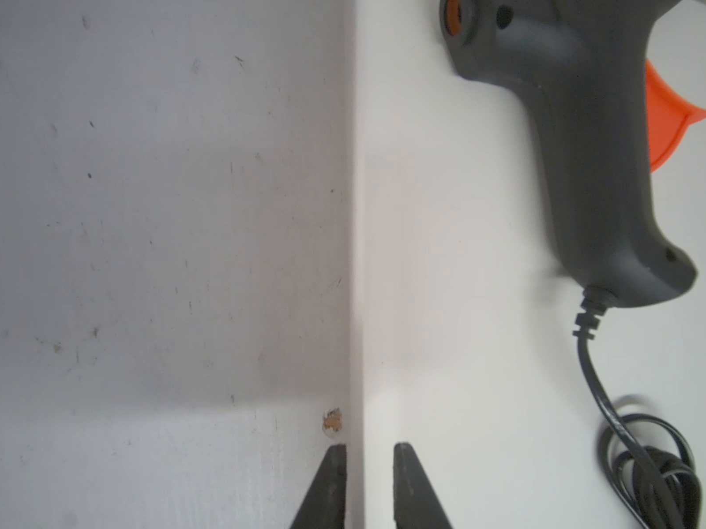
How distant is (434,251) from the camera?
0.123 m

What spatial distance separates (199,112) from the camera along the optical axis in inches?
4.77

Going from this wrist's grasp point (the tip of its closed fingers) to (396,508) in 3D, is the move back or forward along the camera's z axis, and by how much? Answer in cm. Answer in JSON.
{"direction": "back", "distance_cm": 2.6}

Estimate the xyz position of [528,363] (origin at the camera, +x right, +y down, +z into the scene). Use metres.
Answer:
(0.076, 0.040, 0.130)

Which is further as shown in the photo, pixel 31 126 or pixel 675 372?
pixel 675 372

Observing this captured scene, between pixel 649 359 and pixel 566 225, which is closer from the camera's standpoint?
pixel 566 225

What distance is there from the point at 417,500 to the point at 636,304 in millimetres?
112

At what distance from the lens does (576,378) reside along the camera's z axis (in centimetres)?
13.4

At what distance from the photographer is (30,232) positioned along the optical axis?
111mm

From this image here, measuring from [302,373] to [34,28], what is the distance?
0.544ft

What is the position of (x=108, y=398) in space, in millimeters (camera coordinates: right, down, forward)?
(-100, 51, 116)

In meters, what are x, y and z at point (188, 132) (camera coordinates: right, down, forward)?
(-0.068, -0.051, 0.121)

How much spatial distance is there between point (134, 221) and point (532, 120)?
0.166m

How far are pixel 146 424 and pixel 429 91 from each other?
17.1 cm

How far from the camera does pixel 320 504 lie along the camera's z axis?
0.064 meters

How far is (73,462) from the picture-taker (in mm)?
113

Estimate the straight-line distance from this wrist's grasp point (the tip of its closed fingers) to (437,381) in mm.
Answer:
51

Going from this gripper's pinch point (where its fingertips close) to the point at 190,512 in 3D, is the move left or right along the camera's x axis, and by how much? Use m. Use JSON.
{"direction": "left", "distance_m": 0.066}

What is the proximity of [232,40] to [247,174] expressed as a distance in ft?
0.168

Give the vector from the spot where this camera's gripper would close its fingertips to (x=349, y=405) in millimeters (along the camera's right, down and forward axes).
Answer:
(2, 6, 37)

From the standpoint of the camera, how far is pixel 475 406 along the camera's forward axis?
12.8cm

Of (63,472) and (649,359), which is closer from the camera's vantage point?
(63,472)

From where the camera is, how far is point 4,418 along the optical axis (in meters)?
0.109

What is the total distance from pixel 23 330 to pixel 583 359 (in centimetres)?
22.4

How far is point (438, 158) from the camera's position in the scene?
0.121m
